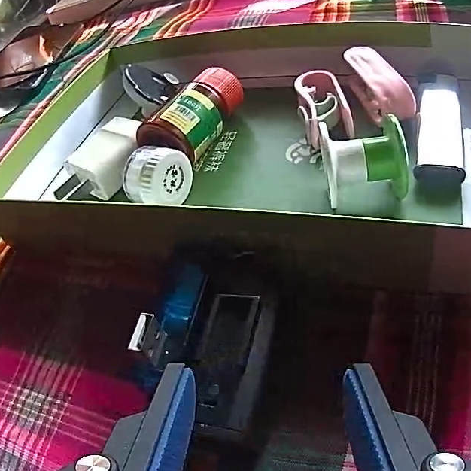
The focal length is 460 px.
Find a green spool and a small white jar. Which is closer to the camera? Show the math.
Green spool: pixel (366, 167), depth ≈ 16.7 cm
Small white jar: pixel (159, 178), depth ≈ 18.9 cm
Compare the depths: 16.7 < 18.9
Answer: green spool
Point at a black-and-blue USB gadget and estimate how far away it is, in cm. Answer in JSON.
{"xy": [208, 344], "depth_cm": 14.0}
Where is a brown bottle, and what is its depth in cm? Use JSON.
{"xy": [192, 114], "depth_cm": 20.5}
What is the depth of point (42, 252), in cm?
20.9
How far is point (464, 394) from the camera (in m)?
0.13
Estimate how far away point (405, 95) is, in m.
0.20
